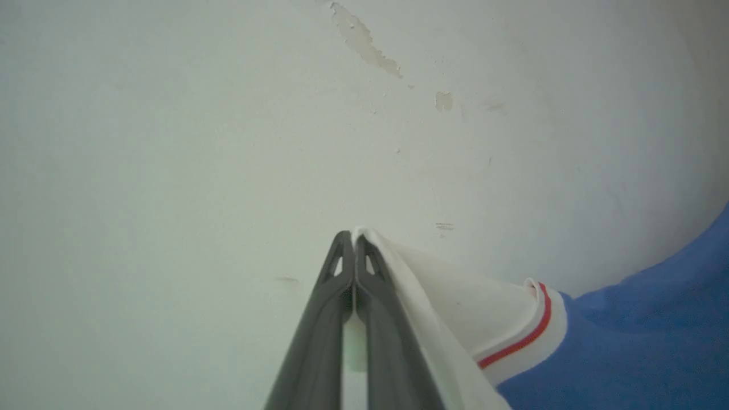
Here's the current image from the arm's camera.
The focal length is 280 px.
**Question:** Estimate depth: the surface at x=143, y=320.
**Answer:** 0.198 m

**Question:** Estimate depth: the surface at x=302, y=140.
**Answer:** 0.220 m

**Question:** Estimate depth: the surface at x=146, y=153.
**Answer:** 0.196 m

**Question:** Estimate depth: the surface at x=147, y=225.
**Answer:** 0.196 m

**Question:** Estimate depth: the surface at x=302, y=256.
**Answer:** 0.220 m

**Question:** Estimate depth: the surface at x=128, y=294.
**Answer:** 0.195 m

